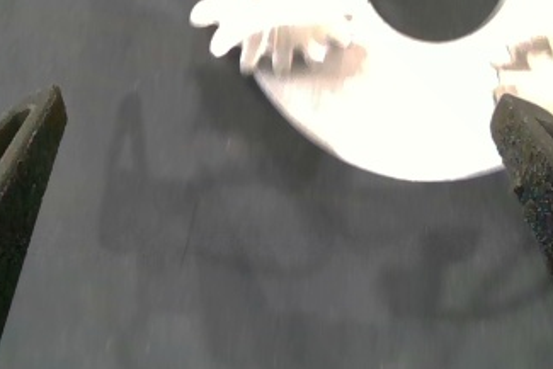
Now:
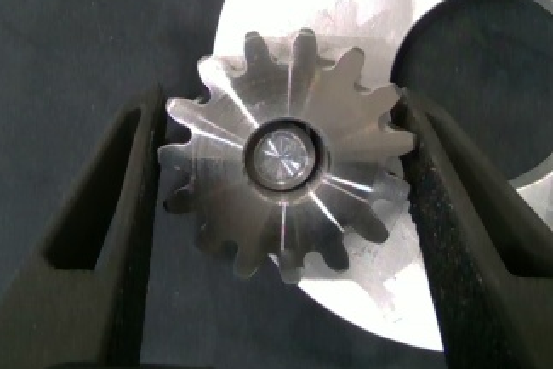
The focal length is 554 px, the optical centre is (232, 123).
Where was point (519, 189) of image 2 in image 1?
[463, 41]
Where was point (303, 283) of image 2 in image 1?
[301, 118]
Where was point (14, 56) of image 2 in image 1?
out of view
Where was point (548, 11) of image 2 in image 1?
out of view
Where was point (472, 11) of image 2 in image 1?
out of view
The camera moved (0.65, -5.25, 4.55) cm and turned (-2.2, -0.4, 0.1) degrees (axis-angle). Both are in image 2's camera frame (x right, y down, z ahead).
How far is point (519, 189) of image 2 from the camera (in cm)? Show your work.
Match in image 1: (463, 41)
Lens distortion: small
Corrected for the turn = (463, 41) rotated by (2.2, 0.4, -0.1) degrees = (469, 18)
Disparity in y = 18 - 189 = -171 px
Pixels from centre = 18 - 123 = -105 px
Depth = (focal length * move down - pixels from centre * move ahead) / disparity = (554 * (-5.25) - (-105) * 4.55) / (-171) = (-2908.5 - (-477.75)) / (-171) = -2430.75 / (-171) = 14.2 cm
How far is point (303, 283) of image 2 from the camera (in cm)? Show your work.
Match in image 1: (301, 118)
Lens distortion: small
Corrected for the turn = (301, 118) rotated by (2.2, 0.4, -0.1) degrees = (305, 97)
Disparity in y = 97 - 283 = -186 px
Pixels from centre = 97 - 123 = -26 px
Depth = (focal length * move down - pixels from centre * move ahead) / disparity = (554 * (-5.25) - (-26) * 4.55) / (-186) = (-2908.5 - (-118.3)) / (-186) = -2790.2 / (-186) = 15.0 cm
